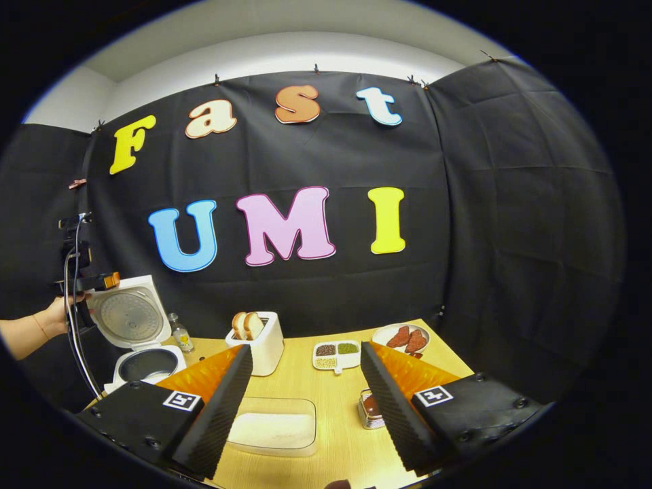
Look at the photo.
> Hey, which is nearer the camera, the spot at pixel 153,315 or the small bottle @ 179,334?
The spot at pixel 153,315
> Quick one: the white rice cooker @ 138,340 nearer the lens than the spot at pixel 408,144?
Yes
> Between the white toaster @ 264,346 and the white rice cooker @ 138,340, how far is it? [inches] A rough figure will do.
About 16 inches
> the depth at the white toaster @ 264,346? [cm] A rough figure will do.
About 54 centimeters
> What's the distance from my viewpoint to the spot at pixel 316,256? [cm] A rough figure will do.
About 86 centimeters
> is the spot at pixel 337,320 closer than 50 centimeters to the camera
No
